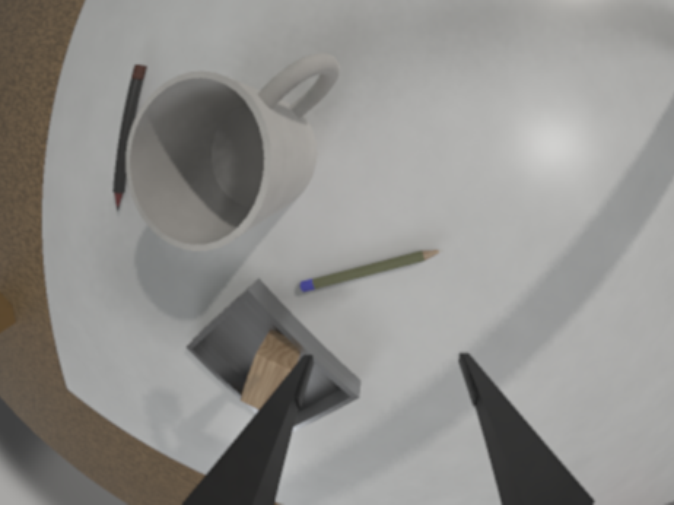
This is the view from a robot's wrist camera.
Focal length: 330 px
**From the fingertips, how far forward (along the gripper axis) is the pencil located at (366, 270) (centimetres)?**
8.8 cm.

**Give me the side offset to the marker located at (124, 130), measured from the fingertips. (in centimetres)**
Left by 20.0 cm.

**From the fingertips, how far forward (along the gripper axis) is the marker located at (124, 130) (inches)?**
3.4 in.

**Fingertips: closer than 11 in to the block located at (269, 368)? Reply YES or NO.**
YES.

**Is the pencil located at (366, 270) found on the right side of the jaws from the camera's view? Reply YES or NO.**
NO.

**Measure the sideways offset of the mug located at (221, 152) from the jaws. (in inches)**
Left by 4.4 in.

